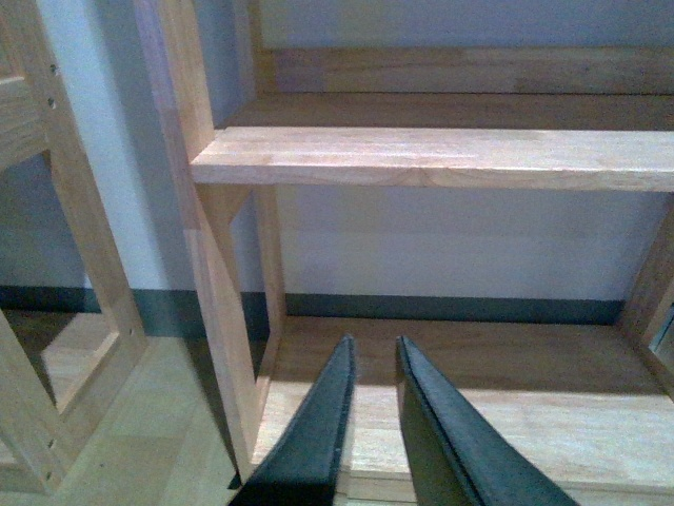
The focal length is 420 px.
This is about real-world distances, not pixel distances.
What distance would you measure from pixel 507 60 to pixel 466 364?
0.45 metres

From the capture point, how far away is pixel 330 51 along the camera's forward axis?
0.54 meters

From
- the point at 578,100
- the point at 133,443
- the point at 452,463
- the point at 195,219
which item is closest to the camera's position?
the point at 452,463

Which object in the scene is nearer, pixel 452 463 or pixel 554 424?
pixel 452 463

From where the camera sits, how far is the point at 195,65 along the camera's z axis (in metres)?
0.33

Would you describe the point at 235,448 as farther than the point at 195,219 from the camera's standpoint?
Yes

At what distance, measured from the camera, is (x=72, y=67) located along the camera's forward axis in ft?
1.88

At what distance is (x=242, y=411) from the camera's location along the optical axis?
1.623 feet

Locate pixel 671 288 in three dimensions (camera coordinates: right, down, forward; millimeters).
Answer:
(504, 46, 625)

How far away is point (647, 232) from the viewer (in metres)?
0.66

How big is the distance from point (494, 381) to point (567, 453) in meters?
0.13

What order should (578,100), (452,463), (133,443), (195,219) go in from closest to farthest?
(452,463), (195,219), (578,100), (133,443)

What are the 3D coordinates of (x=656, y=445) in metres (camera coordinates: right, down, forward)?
(0.430, 0.252, 0.559)

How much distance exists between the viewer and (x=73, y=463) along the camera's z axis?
61.2cm

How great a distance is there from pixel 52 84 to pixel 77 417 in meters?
0.48

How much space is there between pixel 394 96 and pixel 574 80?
23.5 cm

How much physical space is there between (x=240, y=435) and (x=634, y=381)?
0.60 metres

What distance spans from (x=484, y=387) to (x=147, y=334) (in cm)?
63.6

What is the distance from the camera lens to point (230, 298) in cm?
43.0

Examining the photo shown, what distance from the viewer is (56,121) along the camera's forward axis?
559mm

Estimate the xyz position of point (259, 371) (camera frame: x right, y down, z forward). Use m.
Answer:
(-0.121, 0.178, 0.656)

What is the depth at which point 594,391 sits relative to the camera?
630 mm

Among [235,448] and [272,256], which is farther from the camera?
[272,256]
